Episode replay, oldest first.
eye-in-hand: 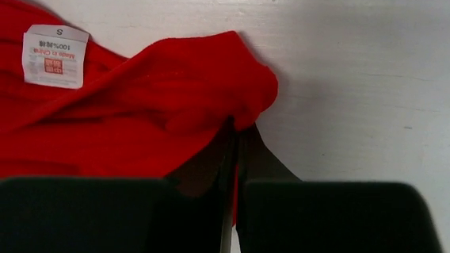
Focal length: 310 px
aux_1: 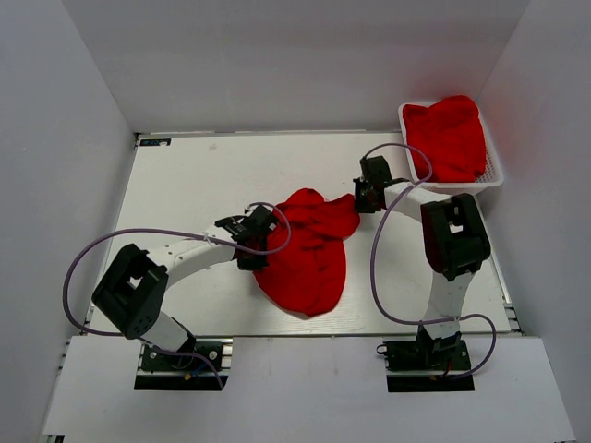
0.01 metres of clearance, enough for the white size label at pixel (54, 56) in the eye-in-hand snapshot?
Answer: No.
